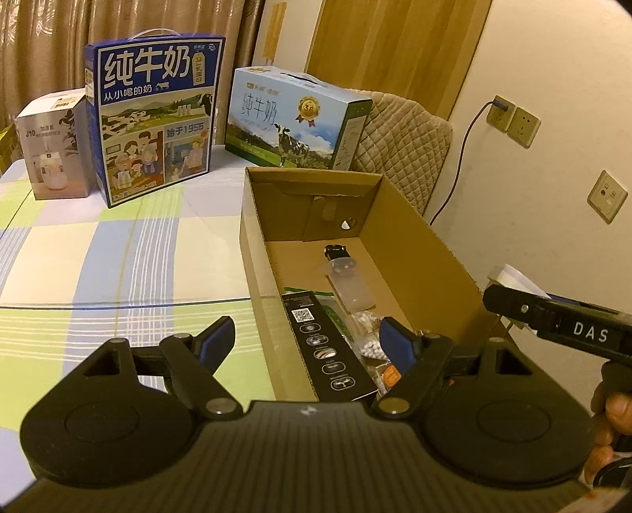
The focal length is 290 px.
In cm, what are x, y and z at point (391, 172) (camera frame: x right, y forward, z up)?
(23.8, 80.1, 22.2)

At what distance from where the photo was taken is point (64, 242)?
344 millimetres

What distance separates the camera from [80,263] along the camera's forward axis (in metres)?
0.331

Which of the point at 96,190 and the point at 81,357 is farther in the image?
the point at 96,190

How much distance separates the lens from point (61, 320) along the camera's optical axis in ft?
0.864

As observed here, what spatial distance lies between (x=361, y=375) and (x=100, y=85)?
0.463 metres

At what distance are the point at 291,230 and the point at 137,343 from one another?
0.889 feet

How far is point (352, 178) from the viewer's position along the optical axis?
41.1 centimetres

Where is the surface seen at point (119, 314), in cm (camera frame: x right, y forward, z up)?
(-22.9, 30.0, -7.8)

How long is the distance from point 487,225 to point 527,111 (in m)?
0.346

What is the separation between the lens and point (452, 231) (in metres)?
0.851

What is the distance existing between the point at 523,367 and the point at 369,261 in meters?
0.404

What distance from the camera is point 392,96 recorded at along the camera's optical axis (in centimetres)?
66.9

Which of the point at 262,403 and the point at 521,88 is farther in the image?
the point at 521,88

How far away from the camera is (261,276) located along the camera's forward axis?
0.277 m

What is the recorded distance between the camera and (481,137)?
27.63 inches

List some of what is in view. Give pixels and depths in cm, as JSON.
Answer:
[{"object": "black cap", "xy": [336, 252], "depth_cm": 45.5}, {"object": "black printed carton", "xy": [332, 347], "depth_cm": 21.2}, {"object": "open cardboard box", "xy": [419, 236], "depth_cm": 36.5}, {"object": "checked tablecloth", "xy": [119, 256], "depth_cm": 36.0}]
